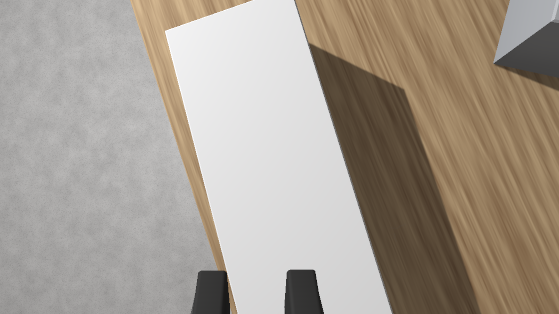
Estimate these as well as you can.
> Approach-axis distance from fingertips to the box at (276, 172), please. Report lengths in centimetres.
~6.8cm
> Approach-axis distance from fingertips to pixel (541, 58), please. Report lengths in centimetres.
~12.6cm
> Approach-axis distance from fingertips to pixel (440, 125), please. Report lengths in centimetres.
~12.3cm
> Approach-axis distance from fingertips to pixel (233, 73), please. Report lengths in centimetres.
~10.7cm
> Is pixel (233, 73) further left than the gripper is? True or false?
true
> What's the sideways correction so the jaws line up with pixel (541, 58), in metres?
right 0.167m
